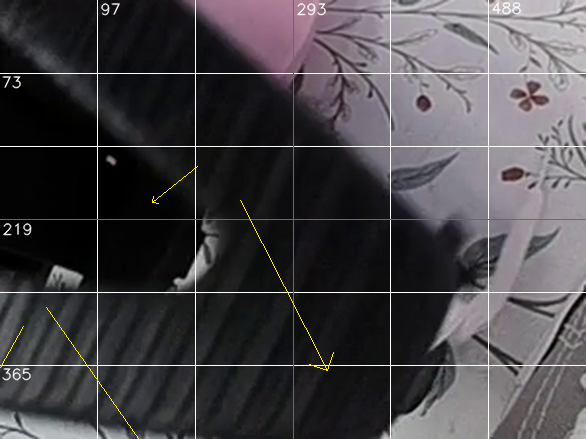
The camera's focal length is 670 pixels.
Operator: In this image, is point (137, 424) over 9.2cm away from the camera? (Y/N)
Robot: N
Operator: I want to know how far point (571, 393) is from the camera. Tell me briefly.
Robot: Looks like 13.9cm.
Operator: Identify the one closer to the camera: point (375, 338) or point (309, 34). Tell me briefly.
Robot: Going with point (375, 338).
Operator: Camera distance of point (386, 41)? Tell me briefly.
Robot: Approximately 28.1cm.
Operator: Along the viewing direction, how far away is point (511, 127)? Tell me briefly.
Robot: Roughly 23.5cm from the viewpoint.
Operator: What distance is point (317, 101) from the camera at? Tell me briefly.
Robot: Somewhere near 27.6cm.
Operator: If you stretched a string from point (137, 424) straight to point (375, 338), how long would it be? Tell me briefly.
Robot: Looks like 1.6cm.
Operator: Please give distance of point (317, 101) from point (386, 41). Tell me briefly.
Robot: It's about 4.2cm.
